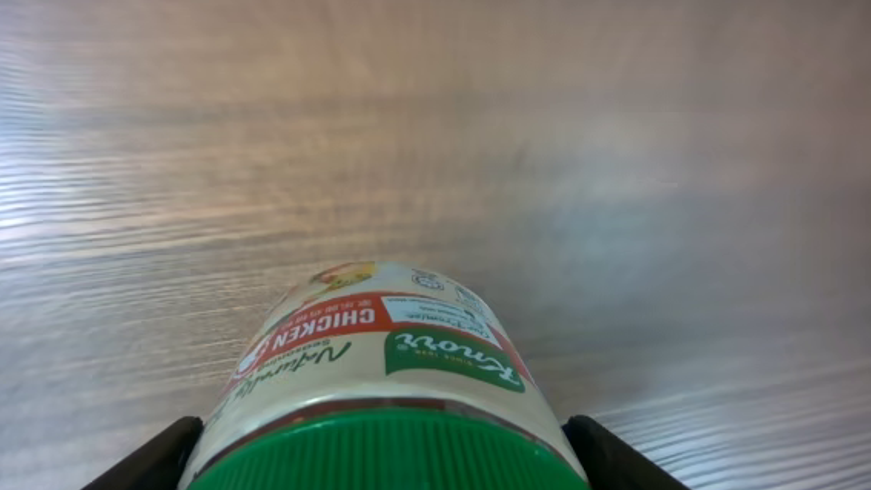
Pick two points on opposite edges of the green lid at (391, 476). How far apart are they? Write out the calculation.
Physical size: about 5.2 cm
Opposite edges: (200, 476), (578, 476)
Apparent size = 578 - 200 = 378 px
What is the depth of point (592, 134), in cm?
25.8
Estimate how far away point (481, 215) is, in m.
0.25
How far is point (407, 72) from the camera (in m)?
0.23
